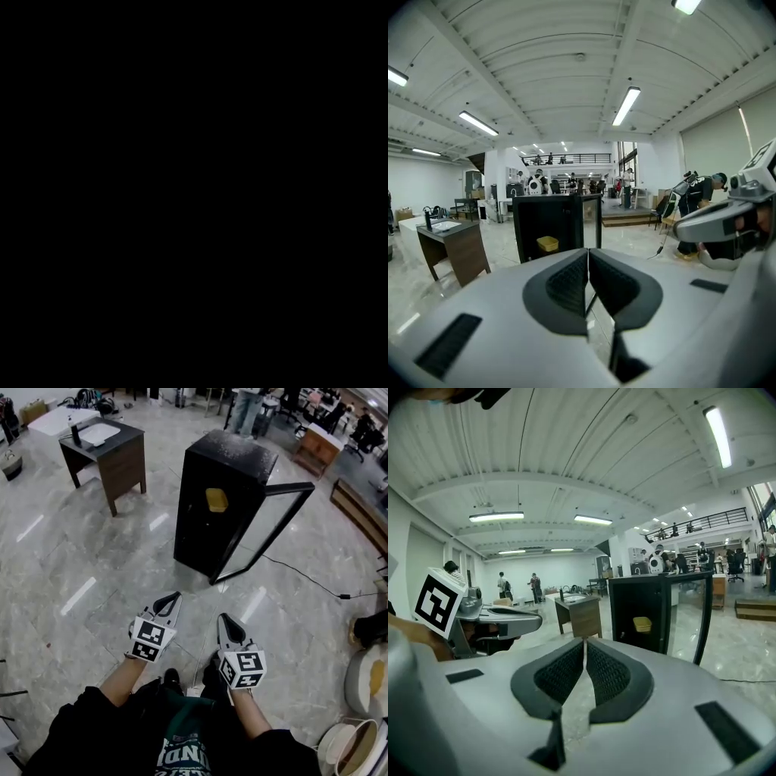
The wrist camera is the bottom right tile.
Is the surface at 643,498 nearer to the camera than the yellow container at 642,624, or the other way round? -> Closer: the yellow container at 642,624
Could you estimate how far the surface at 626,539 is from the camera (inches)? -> The camera is 167 inches from the surface at 626,539.
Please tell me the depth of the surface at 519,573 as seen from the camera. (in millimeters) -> Roughly 5075 millimeters from the viewpoint.
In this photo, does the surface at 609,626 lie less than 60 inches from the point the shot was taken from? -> no
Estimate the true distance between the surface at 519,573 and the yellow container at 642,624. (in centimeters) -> Around 556 centimeters.
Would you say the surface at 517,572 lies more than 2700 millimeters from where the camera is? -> yes
